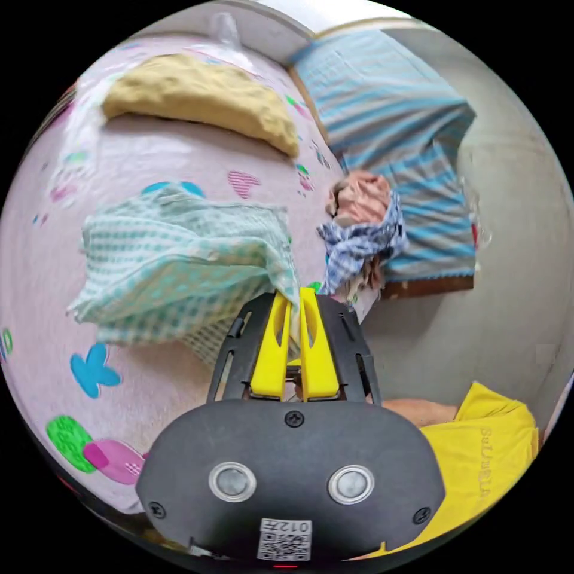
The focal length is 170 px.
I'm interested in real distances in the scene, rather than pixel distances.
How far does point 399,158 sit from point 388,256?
25.83 inches

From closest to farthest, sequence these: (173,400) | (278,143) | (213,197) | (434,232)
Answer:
(173,400)
(213,197)
(278,143)
(434,232)

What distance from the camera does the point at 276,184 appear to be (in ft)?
1.63

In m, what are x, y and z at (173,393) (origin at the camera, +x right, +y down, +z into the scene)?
(-0.220, 0.192, 0.238)

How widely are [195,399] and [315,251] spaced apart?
0.58 metres

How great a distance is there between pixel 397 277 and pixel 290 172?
96.2 cm

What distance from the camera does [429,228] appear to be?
2.577ft

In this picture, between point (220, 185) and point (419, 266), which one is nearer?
point (220, 185)

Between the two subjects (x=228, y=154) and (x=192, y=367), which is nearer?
(x=192, y=367)

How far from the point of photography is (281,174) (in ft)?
1.71

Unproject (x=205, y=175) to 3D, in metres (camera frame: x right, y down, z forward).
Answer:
(-0.203, -0.282, 0.321)

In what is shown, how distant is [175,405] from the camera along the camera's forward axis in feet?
0.77

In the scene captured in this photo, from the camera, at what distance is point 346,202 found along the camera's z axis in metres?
0.69

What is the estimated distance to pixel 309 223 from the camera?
0.60 m

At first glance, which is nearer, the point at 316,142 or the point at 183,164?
the point at 183,164

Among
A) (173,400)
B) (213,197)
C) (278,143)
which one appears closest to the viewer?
(173,400)

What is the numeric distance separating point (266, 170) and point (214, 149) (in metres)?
0.19

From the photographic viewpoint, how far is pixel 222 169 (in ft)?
1.16

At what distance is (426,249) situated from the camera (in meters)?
0.84

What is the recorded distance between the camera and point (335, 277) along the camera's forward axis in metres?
0.61

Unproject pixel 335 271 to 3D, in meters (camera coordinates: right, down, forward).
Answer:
(0.168, -0.077, 0.604)

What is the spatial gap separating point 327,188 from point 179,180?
0.73 metres

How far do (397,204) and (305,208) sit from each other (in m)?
0.65
